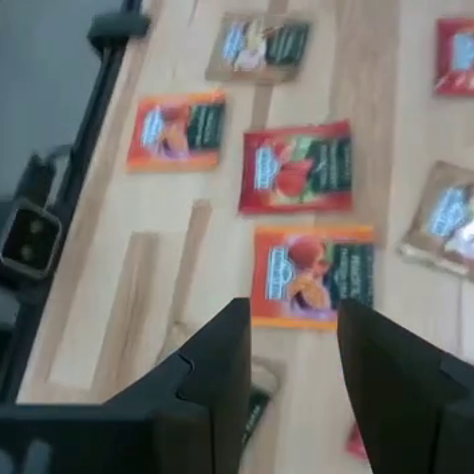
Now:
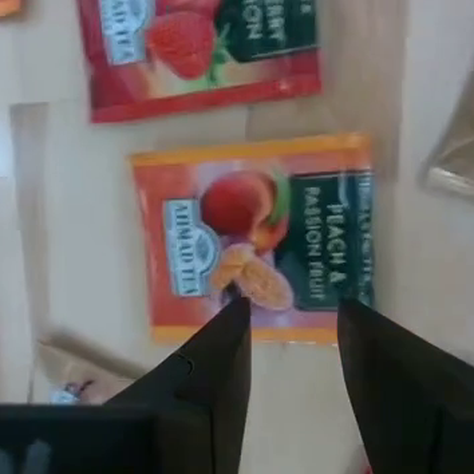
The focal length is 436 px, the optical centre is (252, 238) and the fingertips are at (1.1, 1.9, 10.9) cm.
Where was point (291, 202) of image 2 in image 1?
[333, 254]
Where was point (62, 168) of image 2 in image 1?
[214, 233]
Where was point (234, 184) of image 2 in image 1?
[307, 243]
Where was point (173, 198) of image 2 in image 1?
[274, 249]
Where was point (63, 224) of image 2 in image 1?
[207, 260]
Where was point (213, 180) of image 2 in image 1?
[296, 241]
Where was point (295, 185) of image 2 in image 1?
[335, 246]
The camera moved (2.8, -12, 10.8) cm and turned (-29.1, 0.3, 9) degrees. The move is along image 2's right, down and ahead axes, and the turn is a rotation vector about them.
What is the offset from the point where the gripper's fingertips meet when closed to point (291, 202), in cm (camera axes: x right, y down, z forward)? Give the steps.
Same point in image 1: (333, 254)
Lens distortion: small
Corrected for the turn = (333, 254) rotated by (29.1, -0.3, -9) degrees = (323, 1)
Disparity in y = 1 - 202 = -201 px
Pixels from centre = 1 - 238 = -237 px
Depth = (focal length * move down - pixels from centre * move ahead) / disparity = (436 * (-12) - (-237) * 10.8) / (-201) = (-5232 - (-2559.6)) / (-201) = -2672.4 / (-201) = 13.3 cm
Right of the camera = (x - centre x) * depth / focal length = (291 - 252) * 13.3 / 436 = 1.2 cm
Down from the camera = (y - centre y) * depth / focal length = (202 - 238) * 13.3 / 436 = -1.1 cm
Offset = (right, down, depth) - fingertips = (1.2, -1.1, 13.3) - (1.1, 1.9, 10.9) = (0.1, -3.0, 2.4) cm
If I closed now, would that point be between the fingertips? no
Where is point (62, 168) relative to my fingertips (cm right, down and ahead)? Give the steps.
Same point in image 1: (214, 233)
Lens distortion: small
Corrected for the turn = (214, 233) rotated by (29.1, -0.3, -9) degrees = (186, -2)
Disparity in y = -2 - 168 = -170 px
Pixels from centre = -2 - 238 = -240 px
Depth = (focal length * move down - pixels from centre * move ahead) / disparity = (436 * (-12) - (-240) * 10.8) / (-170) = (-5232 - (-2592)) / (-170) = -2640 / (-170) = 15.5 cm
Right of the camera = (x - centre x) * depth / focal length = (62 - 252) * 15.5 / 436 = -6.8 cm
Down from the camera = (y - centre y) * depth / focal length = (168 - 238) * 15.5 / 436 = -2.5 cm
Offset = (right, down, depth) - fingertips = (-6.8, -2.5, 15.5) - (1.1, 1.9, 10.9) = (-7.9, -4.4, 4.6) cm
If I closed now, would that point be between the fingertips? no
